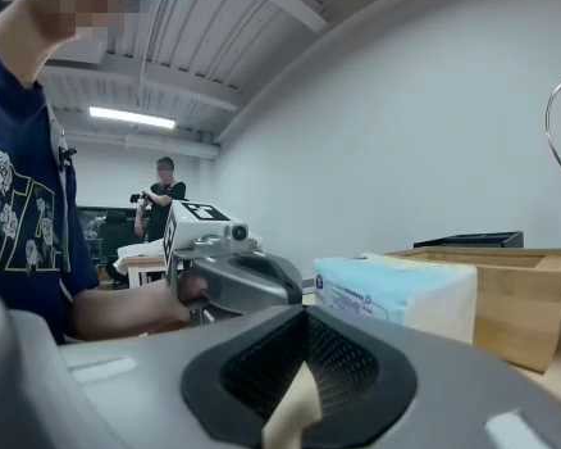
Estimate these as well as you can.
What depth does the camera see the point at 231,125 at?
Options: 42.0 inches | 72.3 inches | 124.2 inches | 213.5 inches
124.2 inches
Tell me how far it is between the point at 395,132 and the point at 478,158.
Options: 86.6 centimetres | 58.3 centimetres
58.3 centimetres
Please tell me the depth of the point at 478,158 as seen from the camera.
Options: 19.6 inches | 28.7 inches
28.7 inches
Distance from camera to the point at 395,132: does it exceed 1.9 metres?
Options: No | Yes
No
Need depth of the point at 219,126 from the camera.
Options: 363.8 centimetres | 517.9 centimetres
363.8 centimetres
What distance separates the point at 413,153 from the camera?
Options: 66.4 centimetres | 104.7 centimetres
104.7 centimetres
